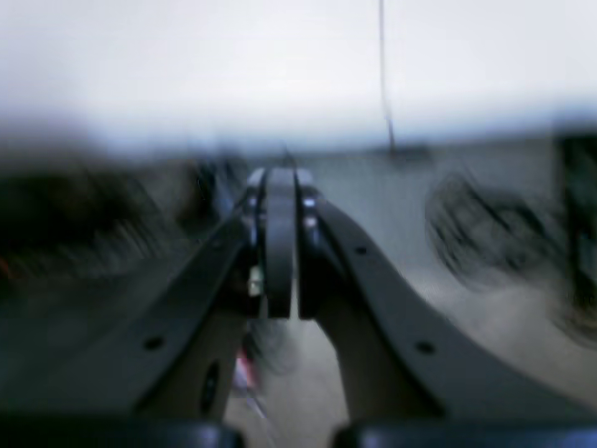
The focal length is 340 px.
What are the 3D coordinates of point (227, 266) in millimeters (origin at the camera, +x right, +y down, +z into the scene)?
(-16, 10, 78)

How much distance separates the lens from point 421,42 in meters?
0.158

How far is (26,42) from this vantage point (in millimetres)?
148

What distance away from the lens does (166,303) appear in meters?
0.066

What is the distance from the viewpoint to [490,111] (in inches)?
6.45

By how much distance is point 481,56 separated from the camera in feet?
0.526

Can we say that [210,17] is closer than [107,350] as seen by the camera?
No

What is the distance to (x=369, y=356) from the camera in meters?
0.066

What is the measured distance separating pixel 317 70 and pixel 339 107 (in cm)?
2.0

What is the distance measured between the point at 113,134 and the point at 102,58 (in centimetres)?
3.4

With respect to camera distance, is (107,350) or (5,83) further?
(5,83)

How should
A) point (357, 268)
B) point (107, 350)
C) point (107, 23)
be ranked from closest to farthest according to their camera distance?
1. point (107, 350)
2. point (357, 268)
3. point (107, 23)

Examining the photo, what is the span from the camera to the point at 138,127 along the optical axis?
0.155m

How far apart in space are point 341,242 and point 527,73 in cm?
14.6

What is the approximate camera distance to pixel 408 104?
0.161m

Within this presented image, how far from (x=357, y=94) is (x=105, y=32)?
11.8cm

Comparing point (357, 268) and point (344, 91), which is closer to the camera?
point (357, 268)

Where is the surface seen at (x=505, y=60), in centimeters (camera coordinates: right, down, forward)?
(9.6, -7.6, 16.1)

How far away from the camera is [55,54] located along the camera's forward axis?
0.489 ft

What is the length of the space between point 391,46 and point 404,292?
5.15 inches

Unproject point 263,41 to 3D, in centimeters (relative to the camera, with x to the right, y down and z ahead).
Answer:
(-1.6, -8.3, 15.5)

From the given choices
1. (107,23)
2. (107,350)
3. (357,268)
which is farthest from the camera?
(107,23)

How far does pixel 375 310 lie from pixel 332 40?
0.136 m
